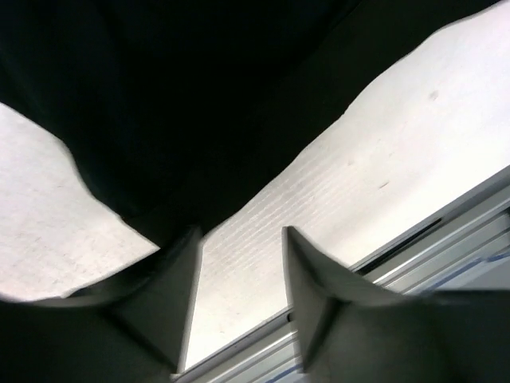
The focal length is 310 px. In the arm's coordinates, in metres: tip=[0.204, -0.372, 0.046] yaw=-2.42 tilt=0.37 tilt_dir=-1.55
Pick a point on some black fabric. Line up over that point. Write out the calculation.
Black fabric: pixel (181, 104)
Where the gripper would land: (233, 201)
Error right in the picture ≈ -0.021 m
Error up in the picture ≈ 0.056 m
Picture right, in the arm's axes = (cos(yaw), sin(yaw)) = (cos(-2.42), sin(-2.42)) = (-0.751, -0.661)
Picture up, in the arm's axes = (-sin(yaw), cos(yaw)) = (0.661, -0.751)
Move = error right × picture right + error up × picture up = -0.021 × (-0.751, -0.661) + 0.056 × (0.661, -0.751) = (0.053, -0.028) m
New position = tip + move = (0.204, -0.372) + (0.053, -0.028) = (0.257, -0.400) m
Distance to move = √(0.053² + (-0.028)²) = 0.060 m
Already lined up (within 0.02 m)? 0.060 ≥ 0.02, so no
